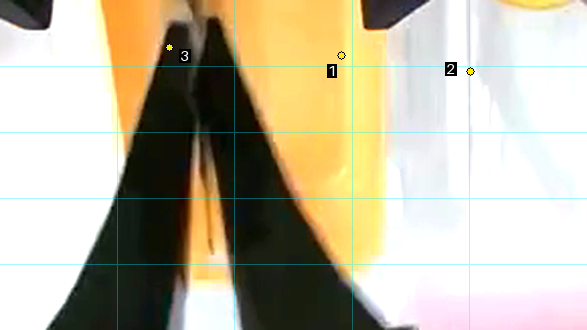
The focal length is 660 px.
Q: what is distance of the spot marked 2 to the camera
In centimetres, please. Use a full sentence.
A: The camera's distance to the spot marked 2 comes out to 37.1 cm.
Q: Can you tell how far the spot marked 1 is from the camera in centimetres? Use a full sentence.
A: In camera coordinates, the spot marked 1 has a depth of 36.6 cm.
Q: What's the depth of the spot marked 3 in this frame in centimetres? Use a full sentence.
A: From where the picture was taken, the spot marked 3 is about 12.5 cm away.
